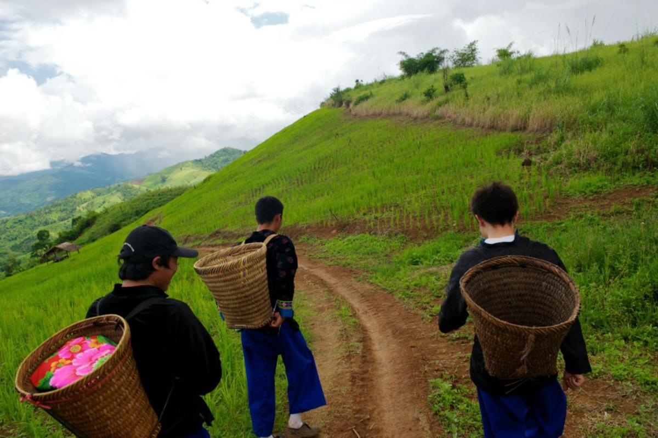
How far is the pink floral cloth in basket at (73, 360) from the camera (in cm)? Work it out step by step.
Endpoints: (33, 386), (108, 338)
Actual size ≈ 37.9 cm
Size in the image = √((108 − 33)² + (386 − 338)²) = 89 px
Focal length ≈ 390 px
Depth = focal length × actual size ÷ size in the image = 390 × 37.9 ÷ 89 = 166.1 cm
